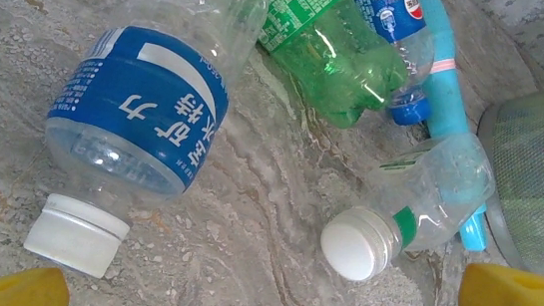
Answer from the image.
Operator: Discarding the one that sits higher in the picture, which of the green Sprite bottle at x=325, y=41 or the small white-capped bottle at x=410, y=205 is kept?
Robot: the small white-capped bottle
Operator: If the photo were read like a map with north at the top, which of the small white-capped bottle at x=410, y=205 or the green Sprite bottle at x=325, y=41 would be further south?
Robot: the small white-capped bottle
Operator: Placing cropped thumbnails of the green Sprite bottle at x=325, y=41 and the small white-capped bottle at x=410, y=205 side by side in their original left-to-right order, which would be at the right end, the small white-capped bottle at x=410, y=205 or the green Sprite bottle at x=325, y=41?
Robot: the small white-capped bottle
Operator: If the camera were centred on the green Sprite bottle at x=325, y=41 and should pan to centre the small white-capped bottle at x=410, y=205, which pan direction would be an error, right or left?
Robot: left
